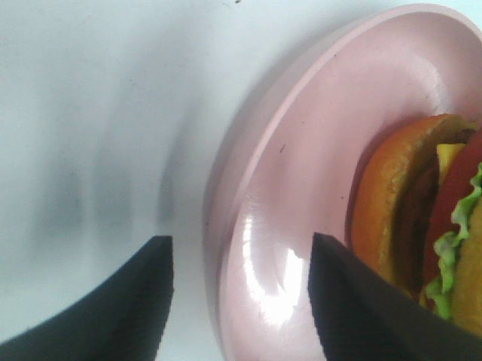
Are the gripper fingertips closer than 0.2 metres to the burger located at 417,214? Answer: yes
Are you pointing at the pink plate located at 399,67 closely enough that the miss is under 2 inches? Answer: no
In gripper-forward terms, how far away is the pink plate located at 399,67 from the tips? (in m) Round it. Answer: That'd be 0.10 metres.
